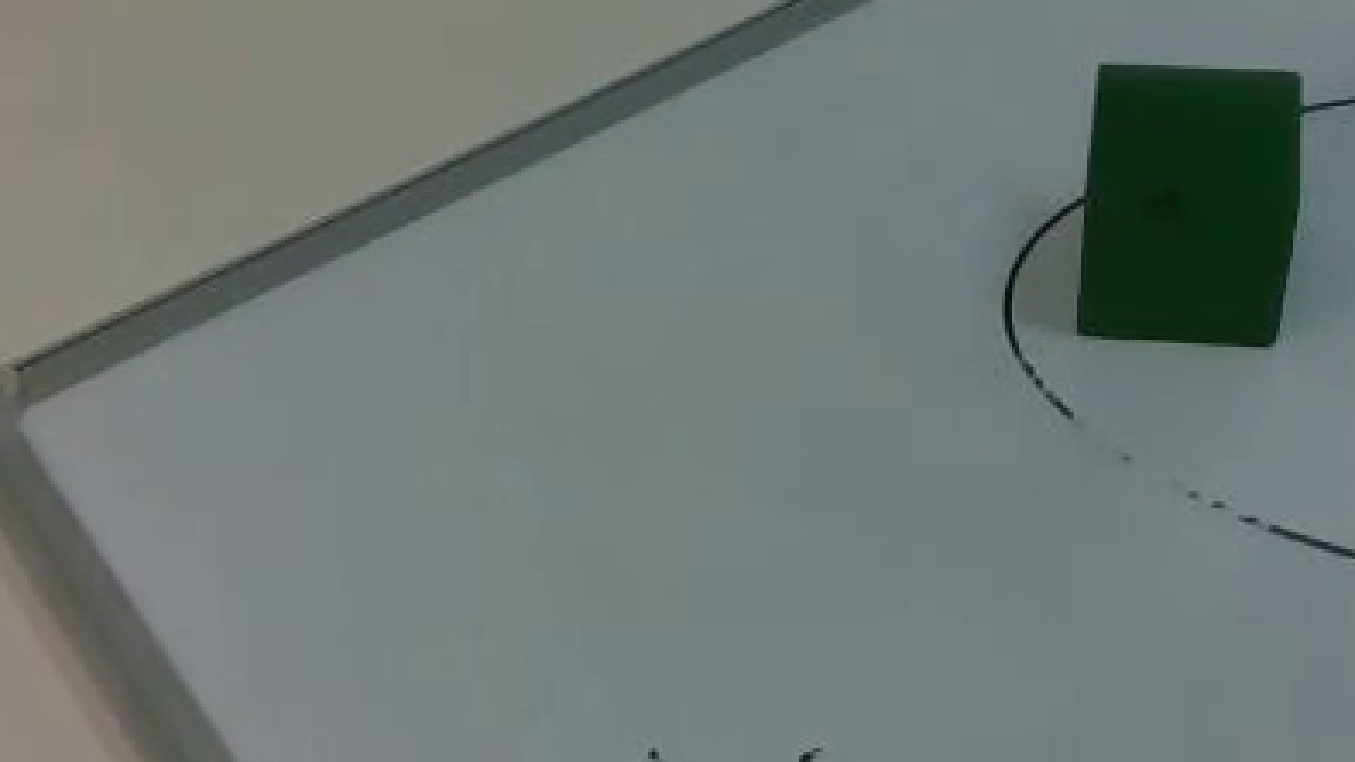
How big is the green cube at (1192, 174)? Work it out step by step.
Physical size ≈ 6.7 cm
Edge pixels: (1183, 342), (1199, 68)
Size in pixels = √((1199 − 1183)² + (342 − 68)²) = 274 px
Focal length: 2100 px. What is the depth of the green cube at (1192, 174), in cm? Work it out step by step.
Distance = focal length × physical size ÷ size in pixels = 2100 × 6.7 ÷ 274 = 51.4 cm
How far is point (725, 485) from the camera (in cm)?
51.4
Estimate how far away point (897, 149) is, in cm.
59.4
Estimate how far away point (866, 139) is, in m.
0.60
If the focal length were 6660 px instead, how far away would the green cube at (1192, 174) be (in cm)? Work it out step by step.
Distance = focal length × physical size ÷ size in pixels = 6660 × 6.7 ÷ 274 = 162.9 cm
